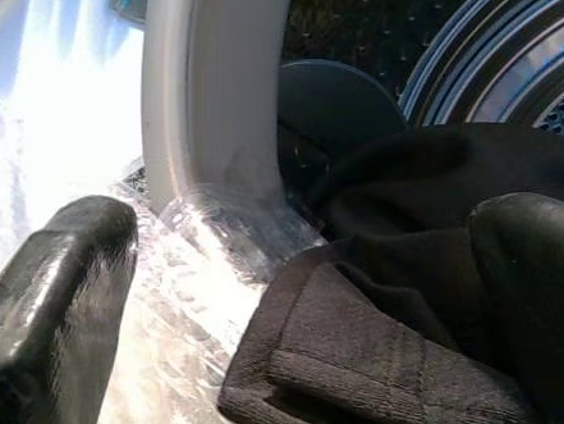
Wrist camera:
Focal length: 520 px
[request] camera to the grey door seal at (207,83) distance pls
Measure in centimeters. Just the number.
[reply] 18.1
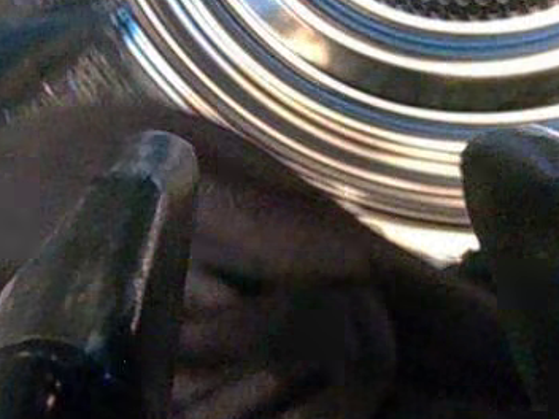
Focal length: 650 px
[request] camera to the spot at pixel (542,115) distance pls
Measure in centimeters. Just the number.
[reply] 44.1
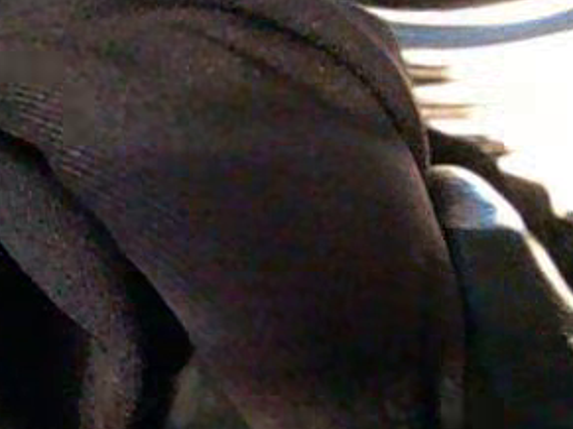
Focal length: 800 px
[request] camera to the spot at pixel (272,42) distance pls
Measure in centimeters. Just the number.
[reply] 6.9
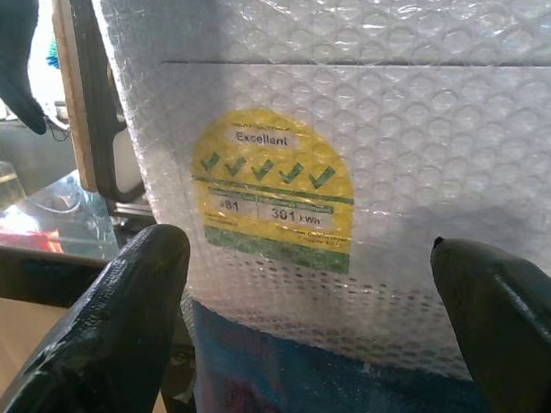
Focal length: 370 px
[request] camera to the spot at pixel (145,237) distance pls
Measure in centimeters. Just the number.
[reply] 8.6
